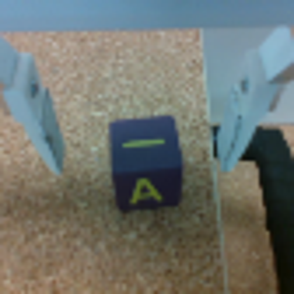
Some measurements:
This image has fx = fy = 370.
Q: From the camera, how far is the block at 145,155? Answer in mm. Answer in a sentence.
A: Judging by eye, the block at 145,155 is 176 mm from the camera.
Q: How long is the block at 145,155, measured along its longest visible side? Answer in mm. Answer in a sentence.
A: The true length of the block at 145,155, not its pixel size, is 46 mm.
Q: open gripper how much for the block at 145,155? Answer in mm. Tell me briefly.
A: The width of the block at 145,155 is 31 mm.
